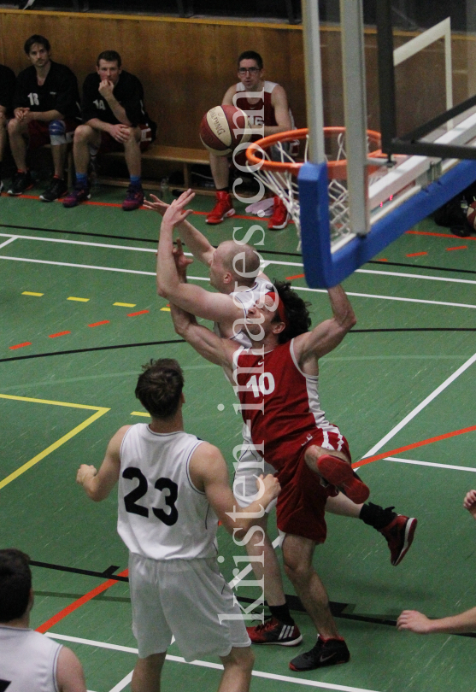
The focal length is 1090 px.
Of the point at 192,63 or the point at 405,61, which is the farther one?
the point at 192,63

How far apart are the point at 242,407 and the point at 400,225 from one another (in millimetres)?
1630

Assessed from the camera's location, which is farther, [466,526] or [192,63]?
[192,63]

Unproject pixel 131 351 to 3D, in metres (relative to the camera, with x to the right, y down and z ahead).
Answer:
(-0.95, 0.05, 9.66)

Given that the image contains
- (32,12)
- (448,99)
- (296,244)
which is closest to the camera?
(448,99)

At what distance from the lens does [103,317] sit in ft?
34.2

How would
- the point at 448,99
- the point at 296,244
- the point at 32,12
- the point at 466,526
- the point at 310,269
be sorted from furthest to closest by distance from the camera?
the point at 32,12, the point at 296,244, the point at 466,526, the point at 448,99, the point at 310,269

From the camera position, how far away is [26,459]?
7996 mm

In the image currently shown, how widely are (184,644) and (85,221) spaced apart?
8.75 meters

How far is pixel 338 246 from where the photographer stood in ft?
14.5

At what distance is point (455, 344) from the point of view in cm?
941

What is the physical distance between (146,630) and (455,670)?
1.74m

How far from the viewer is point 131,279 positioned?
444 inches

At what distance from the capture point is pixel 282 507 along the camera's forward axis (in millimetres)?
5766

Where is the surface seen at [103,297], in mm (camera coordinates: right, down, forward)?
(-1337, -481, 10875)

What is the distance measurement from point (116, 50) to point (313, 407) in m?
9.39

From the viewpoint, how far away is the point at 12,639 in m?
3.85

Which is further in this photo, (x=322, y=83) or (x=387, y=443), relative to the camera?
(x=387, y=443)

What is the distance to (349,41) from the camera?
4.41 meters

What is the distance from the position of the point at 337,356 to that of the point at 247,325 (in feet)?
11.3

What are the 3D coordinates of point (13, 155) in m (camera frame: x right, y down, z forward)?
(-2.90, -2.46, 14.08)

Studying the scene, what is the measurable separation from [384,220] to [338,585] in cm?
262

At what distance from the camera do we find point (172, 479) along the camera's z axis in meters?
4.75
